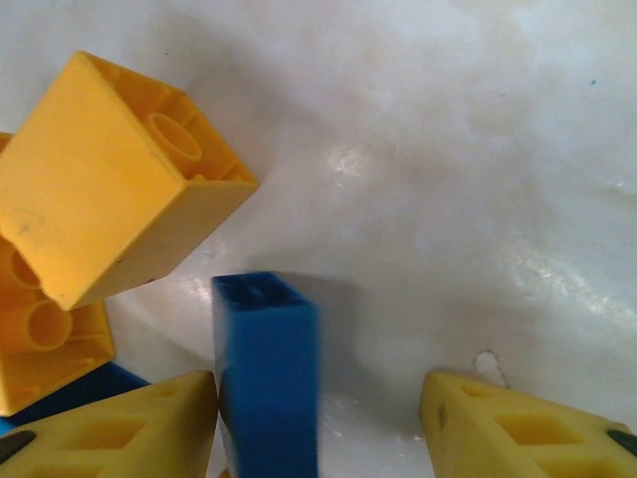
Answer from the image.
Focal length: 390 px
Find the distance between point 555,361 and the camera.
8.4 centimeters.
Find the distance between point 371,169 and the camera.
8.8 centimeters.
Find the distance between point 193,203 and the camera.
7.6 centimeters.
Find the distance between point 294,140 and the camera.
9.2 centimeters.
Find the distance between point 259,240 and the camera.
9.8 centimeters.
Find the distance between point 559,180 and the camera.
7.9 centimeters.
